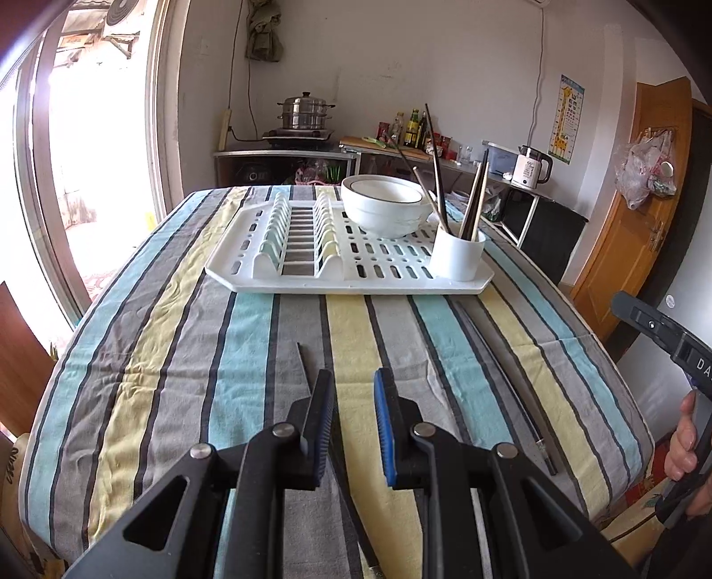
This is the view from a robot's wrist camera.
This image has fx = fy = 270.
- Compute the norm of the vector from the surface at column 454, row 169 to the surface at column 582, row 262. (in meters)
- 1.5 m
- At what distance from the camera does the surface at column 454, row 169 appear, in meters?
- 1.2 m
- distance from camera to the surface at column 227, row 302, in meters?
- 0.3 m
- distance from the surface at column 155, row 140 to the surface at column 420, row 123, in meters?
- 1.4 m
